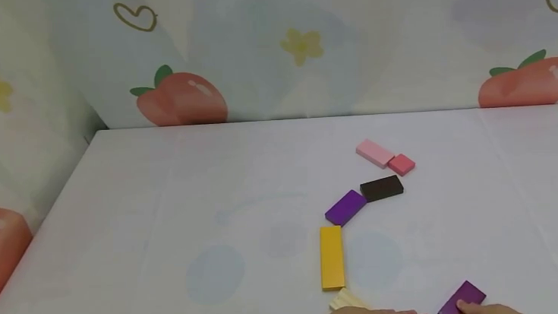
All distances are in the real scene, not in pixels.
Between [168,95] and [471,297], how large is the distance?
585mm

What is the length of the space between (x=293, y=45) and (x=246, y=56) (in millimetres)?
82

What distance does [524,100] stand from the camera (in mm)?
594

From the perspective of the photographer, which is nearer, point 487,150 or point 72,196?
point 487,150

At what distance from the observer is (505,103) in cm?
60.7

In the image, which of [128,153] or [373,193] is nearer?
[373,193]

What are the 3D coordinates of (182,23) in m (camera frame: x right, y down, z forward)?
(-0.140, -0.220, 0.561)

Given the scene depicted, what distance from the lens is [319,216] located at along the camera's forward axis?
535 millimetres

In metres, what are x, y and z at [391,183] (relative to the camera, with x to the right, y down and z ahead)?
(0.173, 0.045, 0.545)

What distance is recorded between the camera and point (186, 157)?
0.682 metres

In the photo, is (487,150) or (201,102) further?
(201,102)

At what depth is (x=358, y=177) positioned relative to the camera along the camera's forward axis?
1.847 ft

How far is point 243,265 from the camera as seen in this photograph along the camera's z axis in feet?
1.696

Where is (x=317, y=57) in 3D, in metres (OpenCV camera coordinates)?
(0.060, -0.172, 0.557)

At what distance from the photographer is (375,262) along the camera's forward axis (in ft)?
1.548

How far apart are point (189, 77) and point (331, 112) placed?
0.258m

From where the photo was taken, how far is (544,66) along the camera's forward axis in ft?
1.752

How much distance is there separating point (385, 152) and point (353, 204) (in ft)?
0.382

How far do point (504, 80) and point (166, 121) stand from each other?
61.6 centimetres

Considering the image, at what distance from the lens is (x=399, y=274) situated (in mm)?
456

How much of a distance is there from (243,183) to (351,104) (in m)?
0.241
